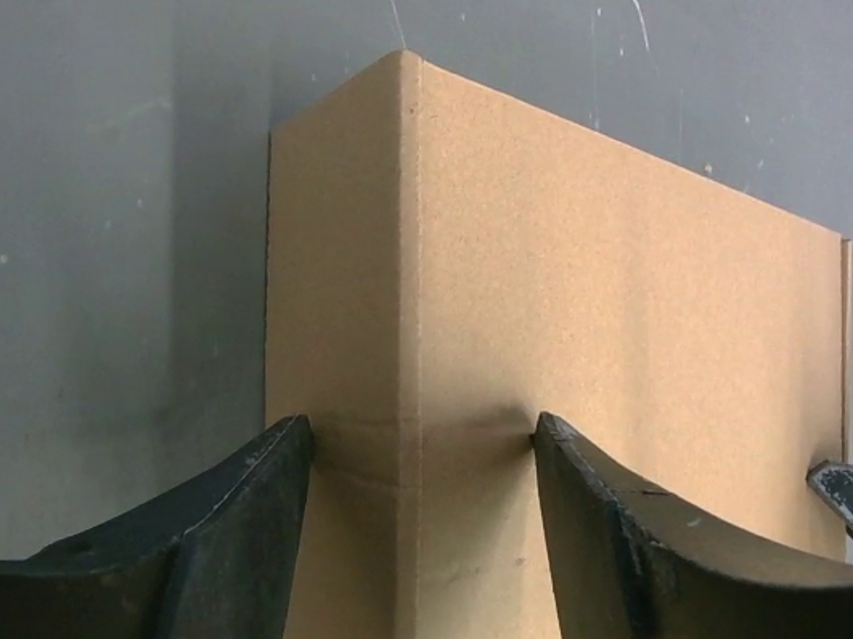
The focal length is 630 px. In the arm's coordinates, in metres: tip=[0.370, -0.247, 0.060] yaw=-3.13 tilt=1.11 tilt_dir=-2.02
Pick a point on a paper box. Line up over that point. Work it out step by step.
Paper box: pixel (569, 286)
Spot straight below the gripper: (420, 431)
Offset right in the image ~ 0.032 m
Offset up in the image ~ 0.036 m
Image right, in the arm's axes = (cos(yaw), sin(yaw)) = (cos(-3.13), sin(-3.13)) = (-1.000, -0.012)
Image up, in the arm's axes = (-sin(yaw), cos(yaw)) = (0.012, -1.000)
Move = offset right * image right + offset up * image up = 0.032 * (-1.000, -0.012) + 0.036 * (0.012, -1.000) = (-0.032, -0.036) m
Goal = tip + move = (0.370, -0.247) + (-0.032, -0.036) = (0.338, -0.283) m
Distance to move = sqrt((-0.032)**2 + (-0.036)**2) = 0.048 m
Lined up before the move (within 0.02 m)? 0.048 >= 0.02, so no
